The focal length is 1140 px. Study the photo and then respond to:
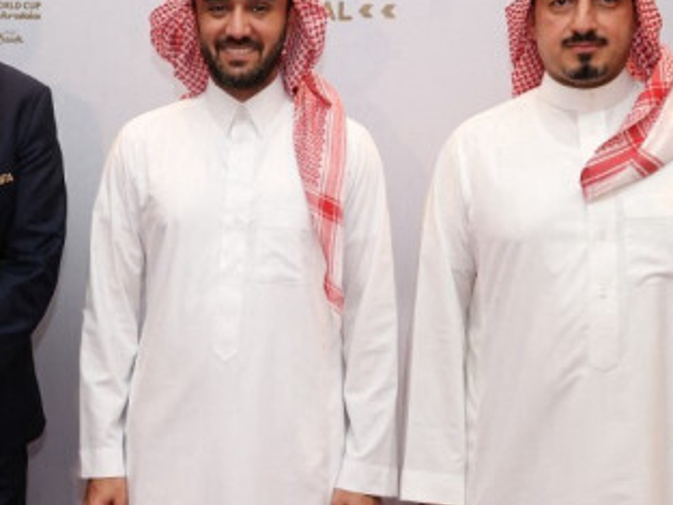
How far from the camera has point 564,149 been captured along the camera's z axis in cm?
230

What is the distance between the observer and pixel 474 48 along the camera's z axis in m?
2.90

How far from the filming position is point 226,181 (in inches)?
90.3

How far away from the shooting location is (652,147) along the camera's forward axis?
225 centimetres

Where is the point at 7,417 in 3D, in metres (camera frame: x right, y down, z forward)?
(-0.71, 0.36, 2.40)

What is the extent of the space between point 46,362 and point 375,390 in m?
1.07

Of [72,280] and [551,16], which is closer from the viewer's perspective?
[551,16]

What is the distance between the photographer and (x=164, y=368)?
2.27 meters

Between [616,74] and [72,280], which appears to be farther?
[72,280]

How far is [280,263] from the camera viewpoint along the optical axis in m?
2.26

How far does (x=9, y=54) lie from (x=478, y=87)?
122cm

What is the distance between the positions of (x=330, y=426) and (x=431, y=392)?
0.69ft

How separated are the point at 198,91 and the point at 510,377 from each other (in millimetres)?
901

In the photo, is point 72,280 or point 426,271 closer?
point 426,271

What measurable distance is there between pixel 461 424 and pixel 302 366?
335 mm

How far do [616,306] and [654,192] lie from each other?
0.77ft

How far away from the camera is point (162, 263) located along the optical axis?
229 centimetres

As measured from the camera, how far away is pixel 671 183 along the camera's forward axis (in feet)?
7.38

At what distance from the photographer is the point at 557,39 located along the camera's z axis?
7.53ft

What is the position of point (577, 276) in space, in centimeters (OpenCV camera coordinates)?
(46, 4, 222)

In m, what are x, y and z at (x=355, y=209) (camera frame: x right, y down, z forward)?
(0.04, -0.09, 2.31)
